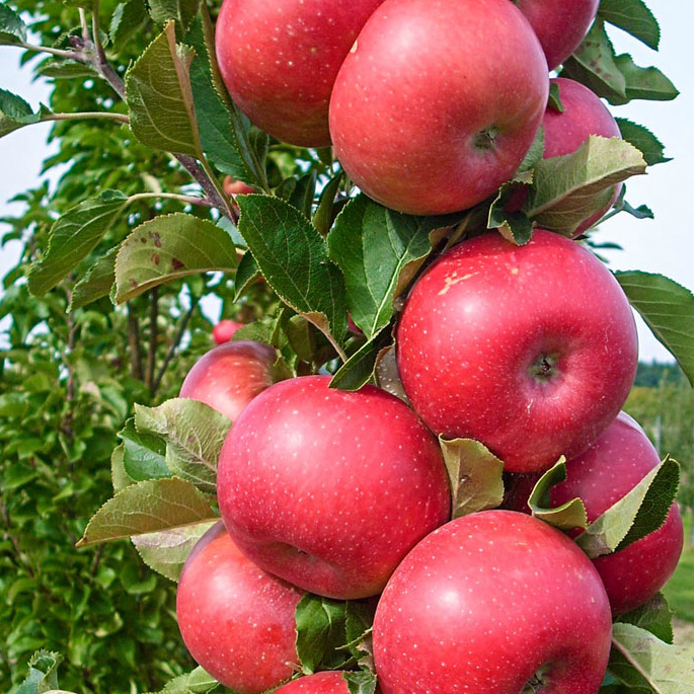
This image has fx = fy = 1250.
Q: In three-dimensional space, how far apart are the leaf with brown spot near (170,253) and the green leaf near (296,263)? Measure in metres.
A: Roughly 0.060 m.
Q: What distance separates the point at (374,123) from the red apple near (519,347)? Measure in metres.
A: Roughly 0.085 m.
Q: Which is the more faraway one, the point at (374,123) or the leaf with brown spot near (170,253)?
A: The leaf with brown spot near (170,253).
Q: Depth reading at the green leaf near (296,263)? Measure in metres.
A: Roughly 0.428 m.
